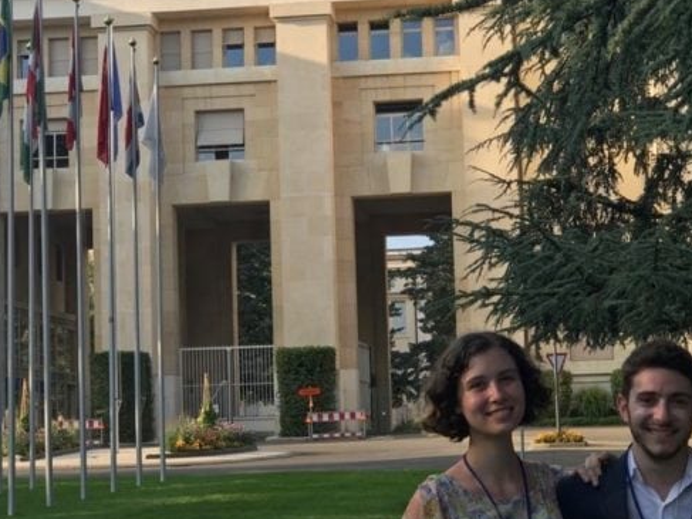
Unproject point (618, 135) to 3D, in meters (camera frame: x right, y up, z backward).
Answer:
(2.55, 1.15, -13.58)

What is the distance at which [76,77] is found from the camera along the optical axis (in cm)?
2228

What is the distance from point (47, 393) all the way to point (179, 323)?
24402 millimetres

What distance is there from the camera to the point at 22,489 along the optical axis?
23.6m

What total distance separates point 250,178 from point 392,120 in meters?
4.67

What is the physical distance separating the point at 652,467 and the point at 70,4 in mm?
42679

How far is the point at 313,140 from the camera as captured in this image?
142 feet

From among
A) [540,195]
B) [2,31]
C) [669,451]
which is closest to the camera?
[669,451]

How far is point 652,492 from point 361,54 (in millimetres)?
41549

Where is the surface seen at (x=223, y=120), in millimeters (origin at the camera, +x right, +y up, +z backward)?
(-3764, 4290, -44859)

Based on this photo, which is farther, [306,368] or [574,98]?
[306,368]

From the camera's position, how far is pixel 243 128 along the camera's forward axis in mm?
44732

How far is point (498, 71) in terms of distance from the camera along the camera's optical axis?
9236mm

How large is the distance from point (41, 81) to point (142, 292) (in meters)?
21.8

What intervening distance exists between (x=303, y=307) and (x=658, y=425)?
39.2m

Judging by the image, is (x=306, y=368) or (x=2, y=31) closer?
(x=2, y=31)

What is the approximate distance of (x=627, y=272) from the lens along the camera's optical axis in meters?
9.91

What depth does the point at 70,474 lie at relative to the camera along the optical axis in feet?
93.3

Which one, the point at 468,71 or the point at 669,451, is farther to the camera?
the point at 468,71

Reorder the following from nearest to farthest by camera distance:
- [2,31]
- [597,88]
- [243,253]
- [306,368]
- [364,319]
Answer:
[597,88]
[2,31]
[306,368]
[364,319]
[243,253]

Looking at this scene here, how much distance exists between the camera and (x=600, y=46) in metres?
8.27

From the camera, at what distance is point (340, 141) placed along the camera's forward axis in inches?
1735

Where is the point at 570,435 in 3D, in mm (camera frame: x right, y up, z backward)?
(4990, -3916, -32385)
